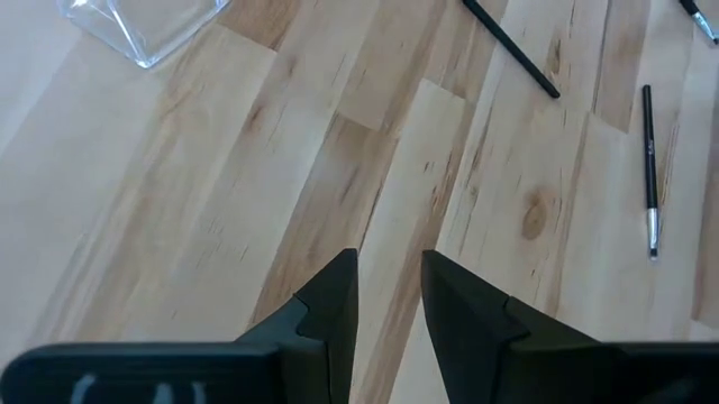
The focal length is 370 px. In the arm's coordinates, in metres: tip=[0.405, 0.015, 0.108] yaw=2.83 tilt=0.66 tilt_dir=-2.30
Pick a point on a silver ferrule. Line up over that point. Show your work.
Silver ferrule: pixel (700, 18)
Going straight down, the gripper lands at: (327, 282)
Offset right in the picture ≈ 0.342 m
Offset up in the picture ≈ 0.240 m
Picture right, in the arm's axes = (cos(yaw), sin(yaw)) = (cos(2.83), sin(2.83)) = (-0.952, 0.307)
Picture up, in the arm's axes = (-sin(yaw), cos(yaw)) = (-0.307, -0.952)
Move = offset right × picture right + offset up × picture up = 0.342 × (-0.952, 0.307) + 0.240 × (-0.307, -0.952) = (-0.399, -0.123) m
Target = tip + move = (0.405, 0.015) + (-0.399, -0.123) = (0.006, -0.108) m
Distance to move = √((-0.399)² + (-0.123)²) = 0.418 m
Lined up before moving (within 0.02 m)? 0.418 ≥ 0.02, so no
